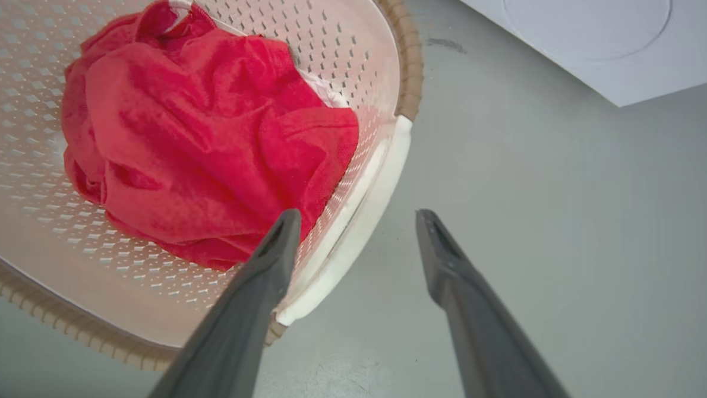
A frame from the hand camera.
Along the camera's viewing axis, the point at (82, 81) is 266 mm out.
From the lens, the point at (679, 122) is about 371 mm away.
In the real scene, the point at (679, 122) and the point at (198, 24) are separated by 606 mm, point to point.
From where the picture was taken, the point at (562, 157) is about 363 mm away.
